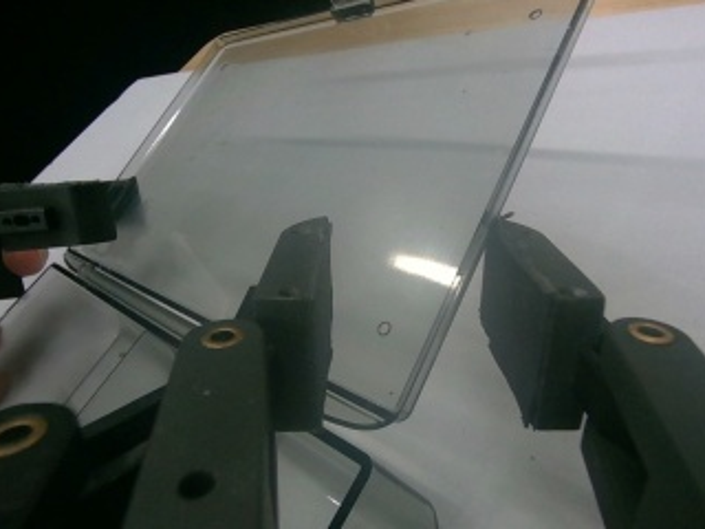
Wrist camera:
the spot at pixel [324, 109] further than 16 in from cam No
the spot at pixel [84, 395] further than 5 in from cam Yes
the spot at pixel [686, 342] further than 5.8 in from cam No
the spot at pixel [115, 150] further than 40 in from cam No
